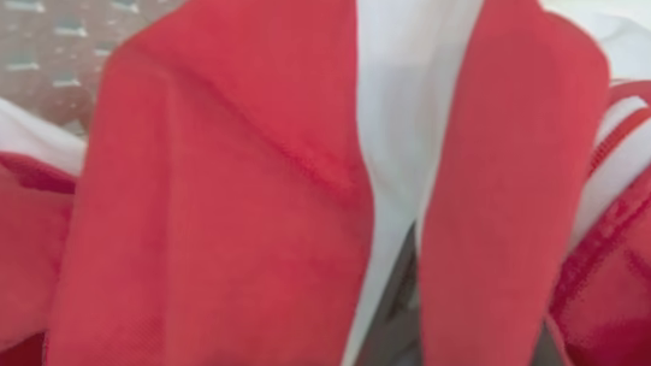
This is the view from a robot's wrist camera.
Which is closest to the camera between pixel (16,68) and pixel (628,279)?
Pixel (628,279) is closer.

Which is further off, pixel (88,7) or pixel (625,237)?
Pixel (88,7), by depth.

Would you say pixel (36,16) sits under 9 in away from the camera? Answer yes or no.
Yes.

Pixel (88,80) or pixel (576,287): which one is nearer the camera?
It looks like pixel (576,287) is nearer.

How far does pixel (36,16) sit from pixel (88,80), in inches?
Roughly 1.0 in.

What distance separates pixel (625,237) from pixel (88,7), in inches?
4.5 in or so.

